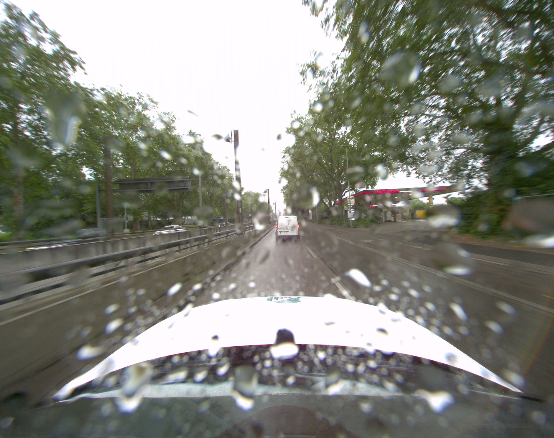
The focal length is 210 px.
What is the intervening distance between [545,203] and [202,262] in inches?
515

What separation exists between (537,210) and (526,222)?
849mm

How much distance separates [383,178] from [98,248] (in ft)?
134

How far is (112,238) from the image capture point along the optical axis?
484 inches

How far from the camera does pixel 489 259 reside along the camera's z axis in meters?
6.47

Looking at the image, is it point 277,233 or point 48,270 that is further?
point 277,233

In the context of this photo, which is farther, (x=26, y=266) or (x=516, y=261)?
(x=26, y=266)

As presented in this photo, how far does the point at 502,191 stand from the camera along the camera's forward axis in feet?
33.5

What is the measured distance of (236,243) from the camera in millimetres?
9943

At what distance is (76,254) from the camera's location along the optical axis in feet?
33.0

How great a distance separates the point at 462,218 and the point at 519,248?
7.77 metres

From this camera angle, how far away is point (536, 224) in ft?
29.5

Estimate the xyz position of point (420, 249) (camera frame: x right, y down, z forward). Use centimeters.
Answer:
(600, 135, 894)

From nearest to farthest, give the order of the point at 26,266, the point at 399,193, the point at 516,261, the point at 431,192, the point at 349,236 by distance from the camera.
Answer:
the point at 516,261, the point at 26,266, the point at 349,236, the point at 399,193, the point at 431,192

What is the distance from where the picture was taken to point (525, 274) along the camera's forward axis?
4.94m

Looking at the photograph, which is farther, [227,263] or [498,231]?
[498,231]

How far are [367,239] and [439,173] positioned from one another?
74.0 ft

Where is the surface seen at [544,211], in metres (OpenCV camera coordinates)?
(10.08, -0.22, 7.93)

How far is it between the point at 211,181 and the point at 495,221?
52034mm

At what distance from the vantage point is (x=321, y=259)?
771cm

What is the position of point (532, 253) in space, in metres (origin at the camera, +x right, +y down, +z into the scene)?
(8.16, 1.14, 6.71)

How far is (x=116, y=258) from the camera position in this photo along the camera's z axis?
40.9 ft

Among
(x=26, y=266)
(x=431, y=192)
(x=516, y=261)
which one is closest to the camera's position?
(x=516, y=261)
